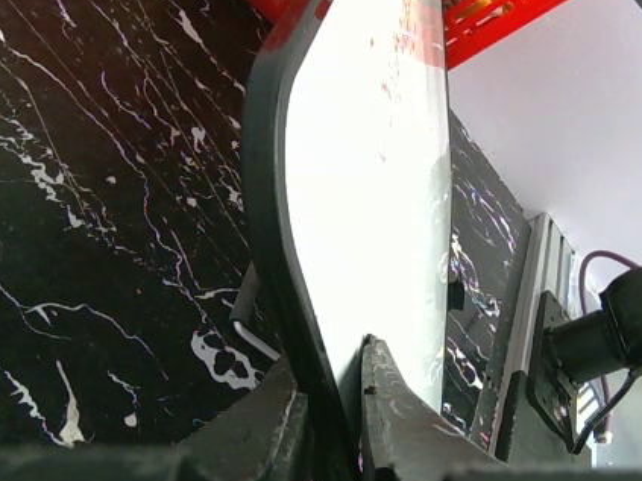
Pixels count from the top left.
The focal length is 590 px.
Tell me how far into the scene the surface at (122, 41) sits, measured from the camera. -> roughly 37.1 cm
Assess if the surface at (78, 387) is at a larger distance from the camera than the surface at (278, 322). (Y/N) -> Y
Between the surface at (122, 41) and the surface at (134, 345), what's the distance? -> roughly 20.0 cm
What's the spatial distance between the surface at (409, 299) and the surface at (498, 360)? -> roughly 35.4 cm
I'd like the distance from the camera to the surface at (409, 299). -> roughly 20.9 cm
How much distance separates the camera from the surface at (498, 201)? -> roughly 73.7 cm
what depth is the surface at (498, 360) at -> roughly 52.7 cm
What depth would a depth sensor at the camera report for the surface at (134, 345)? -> roughly 27.1 cm
